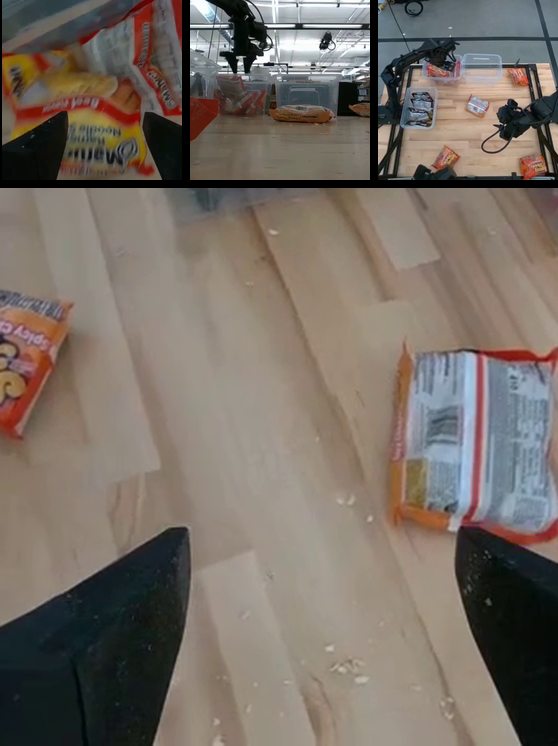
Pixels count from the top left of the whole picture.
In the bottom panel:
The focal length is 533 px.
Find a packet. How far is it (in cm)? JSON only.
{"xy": [477, 439], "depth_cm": 35.9}
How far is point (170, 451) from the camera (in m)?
0.401
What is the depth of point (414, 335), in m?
0.431
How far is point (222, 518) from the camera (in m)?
0.383
